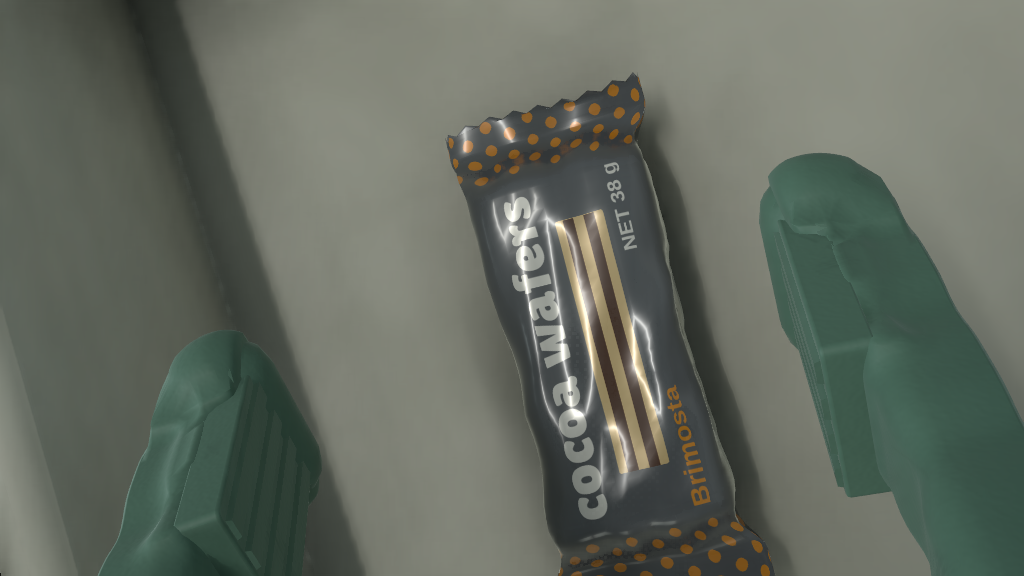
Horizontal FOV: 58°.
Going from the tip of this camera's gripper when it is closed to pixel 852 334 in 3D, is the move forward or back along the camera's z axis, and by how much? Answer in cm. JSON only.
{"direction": "back", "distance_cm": 4.1}

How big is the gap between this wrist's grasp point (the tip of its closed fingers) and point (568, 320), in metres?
0.060

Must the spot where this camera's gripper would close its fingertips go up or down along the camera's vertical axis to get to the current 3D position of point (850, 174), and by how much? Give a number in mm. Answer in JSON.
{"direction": "up", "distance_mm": 21}

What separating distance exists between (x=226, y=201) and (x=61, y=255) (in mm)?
61

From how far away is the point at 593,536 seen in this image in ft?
0.628

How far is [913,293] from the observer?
0.327 feet

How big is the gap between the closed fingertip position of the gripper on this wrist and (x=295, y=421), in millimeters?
37

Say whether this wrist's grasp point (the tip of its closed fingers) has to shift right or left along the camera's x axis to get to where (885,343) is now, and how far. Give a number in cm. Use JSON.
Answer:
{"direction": "right", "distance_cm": 3.6}

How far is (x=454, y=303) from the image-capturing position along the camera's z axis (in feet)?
0.754

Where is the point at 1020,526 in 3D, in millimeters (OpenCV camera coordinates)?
(39, 18, 70)

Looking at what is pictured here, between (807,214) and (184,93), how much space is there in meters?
0.193

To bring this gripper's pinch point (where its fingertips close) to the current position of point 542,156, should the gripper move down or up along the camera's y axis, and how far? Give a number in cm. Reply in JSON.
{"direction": "up", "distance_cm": 3.7}

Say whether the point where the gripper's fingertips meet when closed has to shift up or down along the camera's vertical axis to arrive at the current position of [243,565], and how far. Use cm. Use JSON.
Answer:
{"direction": "down", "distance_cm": 2.5}

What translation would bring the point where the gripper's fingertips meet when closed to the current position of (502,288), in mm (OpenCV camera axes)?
(-4, -7, 64)

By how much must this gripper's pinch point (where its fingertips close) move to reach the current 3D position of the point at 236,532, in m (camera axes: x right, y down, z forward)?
(-0.034, 0.021, -0.030)

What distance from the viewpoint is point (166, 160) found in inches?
9.64

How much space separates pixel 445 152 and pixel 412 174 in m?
0.010

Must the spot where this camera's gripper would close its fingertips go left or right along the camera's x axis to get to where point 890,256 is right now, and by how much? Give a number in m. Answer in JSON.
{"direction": "right", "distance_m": 0.042}

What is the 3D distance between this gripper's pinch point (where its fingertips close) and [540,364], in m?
0.060

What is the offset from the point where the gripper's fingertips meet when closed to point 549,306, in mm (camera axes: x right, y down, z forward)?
(6, -3, 61)
